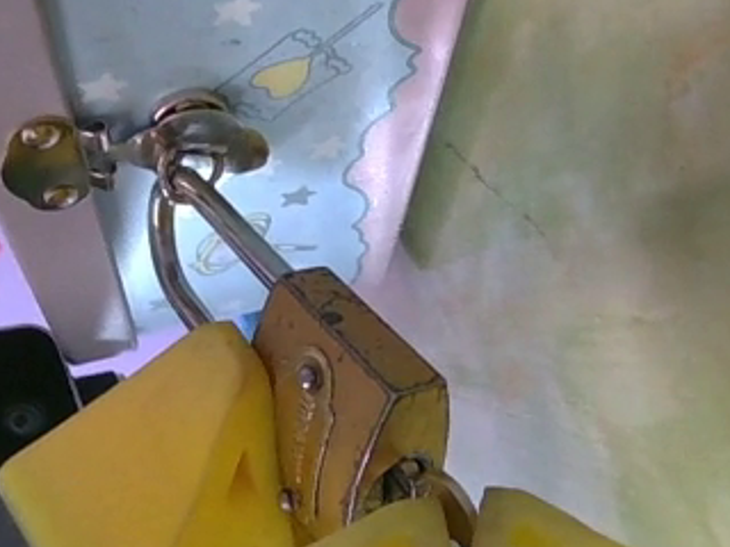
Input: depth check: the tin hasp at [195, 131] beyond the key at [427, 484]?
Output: Yep
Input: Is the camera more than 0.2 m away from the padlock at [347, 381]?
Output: Nope
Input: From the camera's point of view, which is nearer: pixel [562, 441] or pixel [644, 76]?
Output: Pixel [644, 76]
